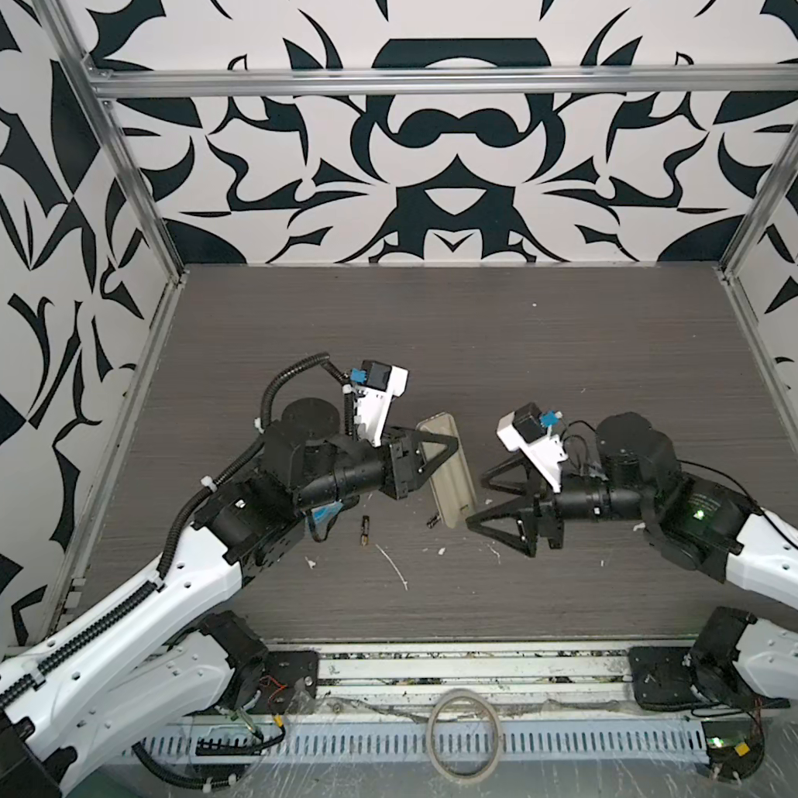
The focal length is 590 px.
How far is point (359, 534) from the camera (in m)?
0.875
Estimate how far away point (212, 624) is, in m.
0.664
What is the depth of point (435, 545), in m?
0.869
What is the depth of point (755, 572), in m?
0.520
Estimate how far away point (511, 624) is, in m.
0.806
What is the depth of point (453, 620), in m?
0.807
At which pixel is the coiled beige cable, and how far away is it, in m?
(464, 691), 0.768 m
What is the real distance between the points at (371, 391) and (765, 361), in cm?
87.9
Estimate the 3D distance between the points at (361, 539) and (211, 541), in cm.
37.9
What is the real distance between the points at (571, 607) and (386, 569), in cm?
26.5
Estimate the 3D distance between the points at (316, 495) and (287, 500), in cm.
4.2
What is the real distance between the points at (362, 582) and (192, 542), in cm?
38.3
